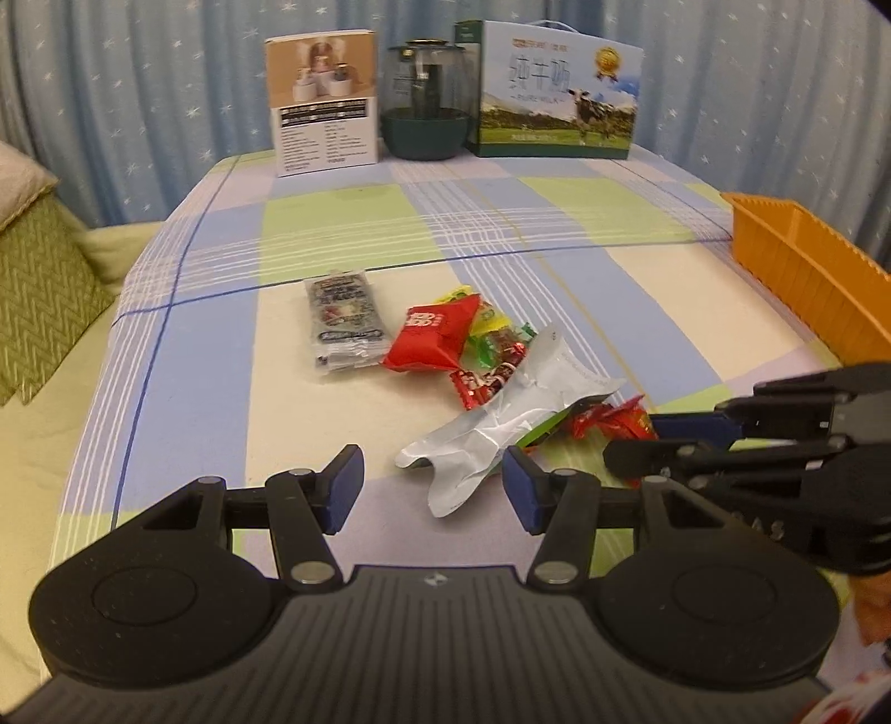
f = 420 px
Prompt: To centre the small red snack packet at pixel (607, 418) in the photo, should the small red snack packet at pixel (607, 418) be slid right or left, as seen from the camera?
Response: Left.

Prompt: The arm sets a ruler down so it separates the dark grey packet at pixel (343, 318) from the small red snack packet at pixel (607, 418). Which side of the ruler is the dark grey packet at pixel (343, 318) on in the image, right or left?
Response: Left.

